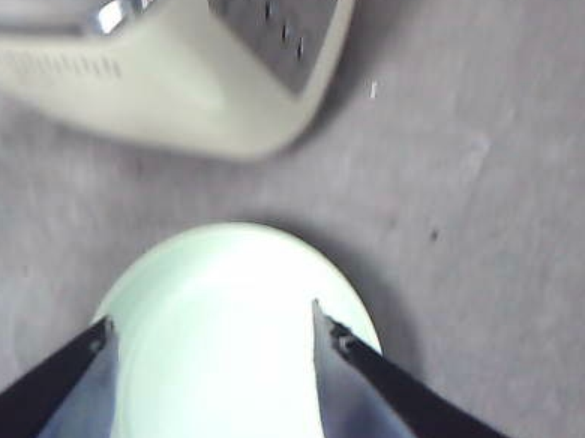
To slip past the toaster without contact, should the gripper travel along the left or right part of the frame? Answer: right
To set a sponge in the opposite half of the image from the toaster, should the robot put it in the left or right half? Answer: right
